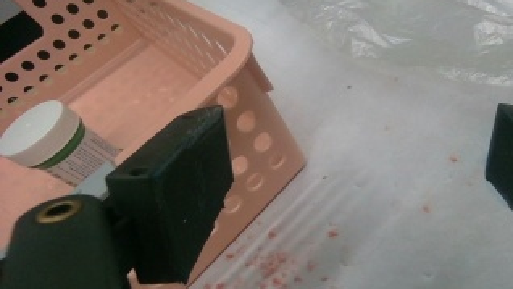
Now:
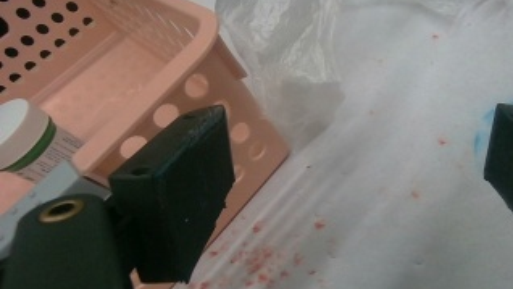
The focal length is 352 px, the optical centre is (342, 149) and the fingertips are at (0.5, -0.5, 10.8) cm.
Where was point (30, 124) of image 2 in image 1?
[63, 124]
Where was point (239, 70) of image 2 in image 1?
[267, 84]
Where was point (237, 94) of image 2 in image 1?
[263, 106]
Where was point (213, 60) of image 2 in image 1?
[244, 75]
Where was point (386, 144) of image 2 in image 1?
[399, 159]
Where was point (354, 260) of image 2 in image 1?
[365, 269]
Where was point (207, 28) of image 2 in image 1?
[241, 45]
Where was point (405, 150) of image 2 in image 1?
[418, 166]
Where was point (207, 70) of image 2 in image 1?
[238, 84]
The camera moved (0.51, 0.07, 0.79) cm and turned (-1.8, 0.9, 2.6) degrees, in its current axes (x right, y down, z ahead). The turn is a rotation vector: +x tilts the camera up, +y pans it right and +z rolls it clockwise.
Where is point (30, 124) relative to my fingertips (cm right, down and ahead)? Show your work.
In image 1: (63, 124)
Lens distortion: small
With the camera's turn undone = (63, 124) rotated by (1.8, -0.9, -2.6) degrees = (52, 125)
Disparity in x = 52 - 30 = 22 px
Pixels from centre = 52 - 342 = -290 px
Depth = (focal length * move right - pixels from centre * move ahead) / disparity = (352 * 0.51 - (-290) * 0.79) / 22 = (179.52 - (-229.1)) / 22 = 408.62 / 22 = 18.6 cm
Right of the camera ~ -16.7 cm
Down from the camera ~ -1.3 cm
Offset = (right, down, depth) - fingertips = (-16.7, -1.3, 18.6) - (0.5, -0.5, 10.8) = (-17.2, -0.8, 7.8) cm
Between the fingers? no
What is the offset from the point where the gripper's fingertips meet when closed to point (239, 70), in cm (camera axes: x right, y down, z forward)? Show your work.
In image 1: (267, 84)
Lens distortion: small
With the camera's turn undone = (267, 84) rotated by (1.8, -0.9, -2.6) degrees = (258, 76)
Disparity in x = 258 - 239 = 19 px
Pixels from centre = 258 - 342 = -84 px
Depth = (focal length * move right - pixels from centre * move ahead) / disparity = (352 * 0.51 - (-84) * 0.79) / 19 = (179.52 - (-66.36)) / 19 = 245.88 / 19 = 12.9 cm
Right of the camera = (x - centre x) * depth / focal length = (239 - 342) * 12.9 / 352 = -3.8 cm
Down from the camera = (y - centre y) * depth / focal length = (70 - 149) * 12.9 / 352 = -2.9 cm
Offset = (right, down, depth) - fingertips = (-3.8, -2.9, 12.9) - (0.5, -0.5, 10.8) = (-4.3, -2.4, 2.1) cm
Between the fingers? no
